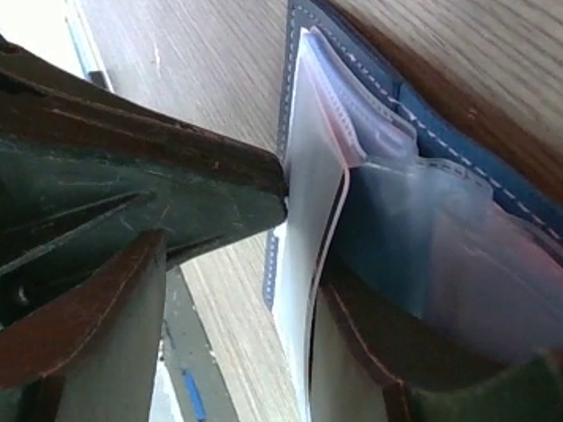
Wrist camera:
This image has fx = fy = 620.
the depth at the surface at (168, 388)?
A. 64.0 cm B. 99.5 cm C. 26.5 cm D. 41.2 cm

D.

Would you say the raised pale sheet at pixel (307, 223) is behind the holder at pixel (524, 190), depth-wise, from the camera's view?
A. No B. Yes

B.

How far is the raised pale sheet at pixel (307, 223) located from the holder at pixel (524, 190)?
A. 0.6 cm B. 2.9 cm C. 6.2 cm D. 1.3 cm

C.

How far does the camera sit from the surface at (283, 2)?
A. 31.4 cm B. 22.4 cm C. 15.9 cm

C.

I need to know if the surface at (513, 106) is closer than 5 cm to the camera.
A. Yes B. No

B.

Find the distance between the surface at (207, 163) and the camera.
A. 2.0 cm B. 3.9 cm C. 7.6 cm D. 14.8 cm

D.

